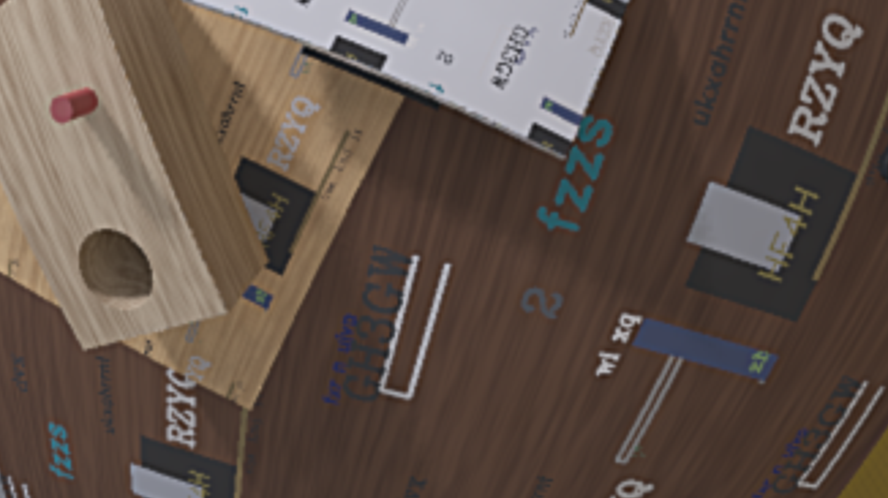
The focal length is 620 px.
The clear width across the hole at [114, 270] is 4.3 centimetres.
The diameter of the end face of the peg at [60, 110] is 1.2 centimetres.
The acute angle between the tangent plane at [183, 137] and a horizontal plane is 90 deg.
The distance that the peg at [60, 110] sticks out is 2.0 centimetres.
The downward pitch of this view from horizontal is 67 deg.
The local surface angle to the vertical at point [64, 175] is 90 deg.
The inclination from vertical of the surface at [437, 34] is 67 deg.
